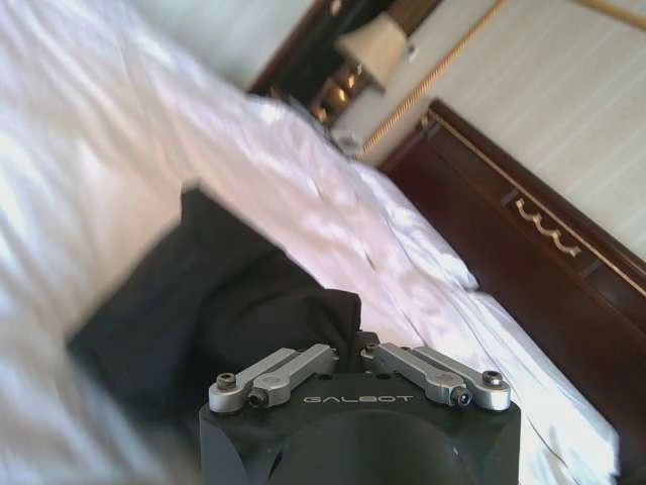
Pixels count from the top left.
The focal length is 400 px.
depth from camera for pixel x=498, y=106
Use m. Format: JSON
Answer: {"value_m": 2.12}
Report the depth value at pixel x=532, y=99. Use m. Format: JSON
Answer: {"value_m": 2.02}
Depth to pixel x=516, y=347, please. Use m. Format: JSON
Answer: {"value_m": 1.27}
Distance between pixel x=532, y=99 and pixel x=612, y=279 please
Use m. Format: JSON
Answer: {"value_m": 0.98}
